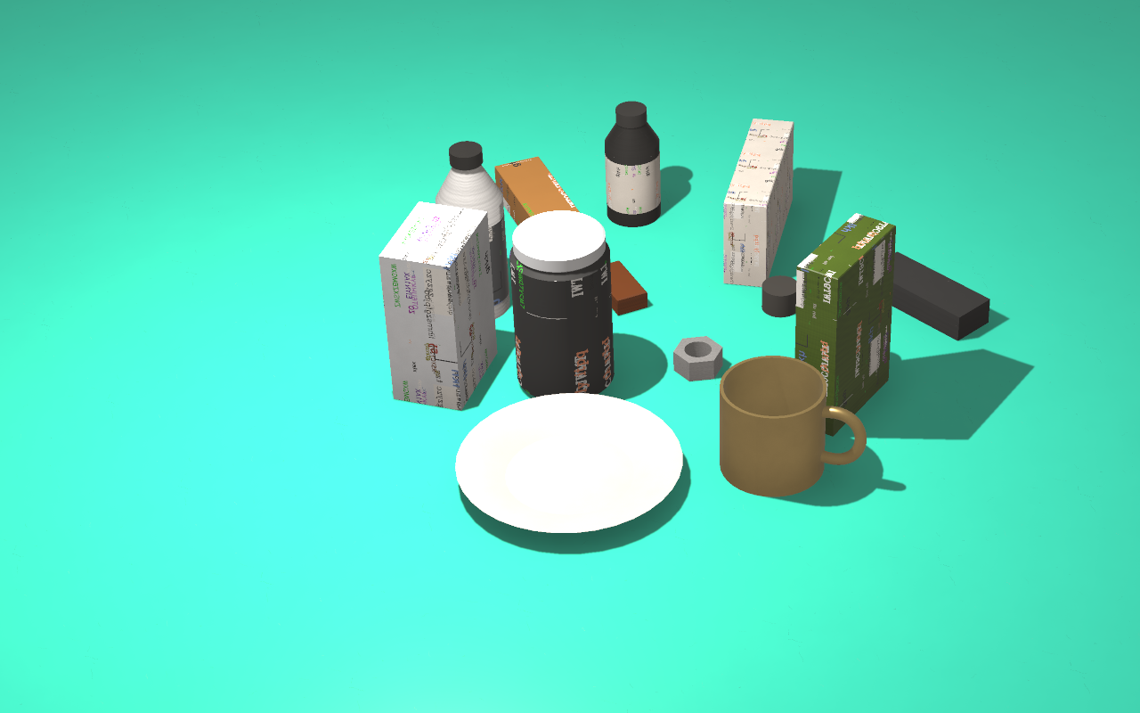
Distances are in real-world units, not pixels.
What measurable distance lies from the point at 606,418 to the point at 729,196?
271 millimetres

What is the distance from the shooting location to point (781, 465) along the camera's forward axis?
188.1 centimetres

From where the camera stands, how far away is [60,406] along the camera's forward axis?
2044mm

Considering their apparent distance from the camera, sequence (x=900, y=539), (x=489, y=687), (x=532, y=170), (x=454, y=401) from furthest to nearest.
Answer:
(x=532, y=170) → (x=454, y=401) → (x=900, y=539) → (x=489, y=687)

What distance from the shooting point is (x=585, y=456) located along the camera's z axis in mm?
1948

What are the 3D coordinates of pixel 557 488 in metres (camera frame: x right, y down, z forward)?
(-0.010, 0.110, 1.914)

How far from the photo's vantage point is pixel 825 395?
1.88 m

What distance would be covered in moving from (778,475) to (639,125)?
45.9 cm

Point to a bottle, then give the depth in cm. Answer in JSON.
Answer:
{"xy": [632, 168], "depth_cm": 221.2}

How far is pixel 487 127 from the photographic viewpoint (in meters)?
2.42

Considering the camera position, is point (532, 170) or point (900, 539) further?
point (532, 170)

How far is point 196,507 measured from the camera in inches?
75.55

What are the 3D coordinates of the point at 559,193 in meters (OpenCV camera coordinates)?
(-0.010, -0.158, 2.240)

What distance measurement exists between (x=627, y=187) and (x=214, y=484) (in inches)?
20.83

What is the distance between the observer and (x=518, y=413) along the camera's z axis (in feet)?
6.50

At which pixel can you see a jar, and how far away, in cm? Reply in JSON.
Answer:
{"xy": [562, 304], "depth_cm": 195.0}

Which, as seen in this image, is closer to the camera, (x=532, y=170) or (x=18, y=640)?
(x=18, y=640)

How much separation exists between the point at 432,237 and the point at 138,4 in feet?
2.90

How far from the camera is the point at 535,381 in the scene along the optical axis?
2.01 meters
